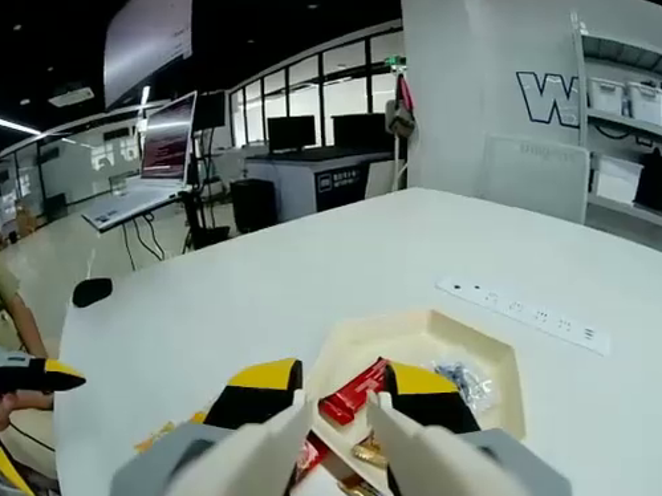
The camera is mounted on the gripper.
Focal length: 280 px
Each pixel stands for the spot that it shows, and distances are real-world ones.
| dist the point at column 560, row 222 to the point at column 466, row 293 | 60.3 cm |
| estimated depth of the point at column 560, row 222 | 66.8 cm |
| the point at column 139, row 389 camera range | 23.9 cm |
